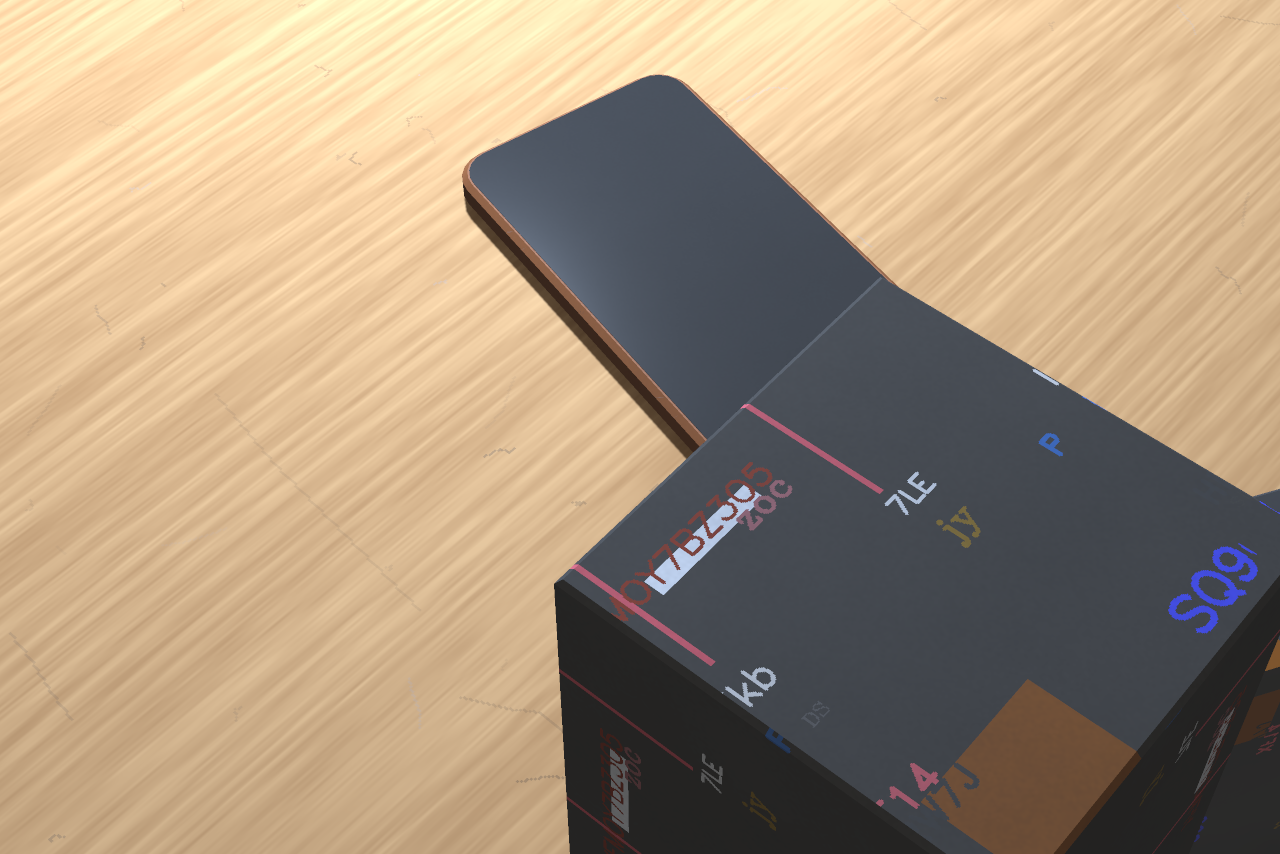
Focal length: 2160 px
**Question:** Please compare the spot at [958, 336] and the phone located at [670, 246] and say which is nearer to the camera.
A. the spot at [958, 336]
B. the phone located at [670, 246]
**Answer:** A.

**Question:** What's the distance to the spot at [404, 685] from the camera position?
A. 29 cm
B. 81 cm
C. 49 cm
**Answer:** C.

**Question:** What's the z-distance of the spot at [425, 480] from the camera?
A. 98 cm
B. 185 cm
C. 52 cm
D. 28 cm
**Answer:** C.

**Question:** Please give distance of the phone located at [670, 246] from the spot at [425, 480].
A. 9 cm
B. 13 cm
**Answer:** A.

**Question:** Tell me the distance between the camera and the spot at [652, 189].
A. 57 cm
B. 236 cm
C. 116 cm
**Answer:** A.

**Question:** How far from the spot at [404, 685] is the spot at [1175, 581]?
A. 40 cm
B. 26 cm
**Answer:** B.

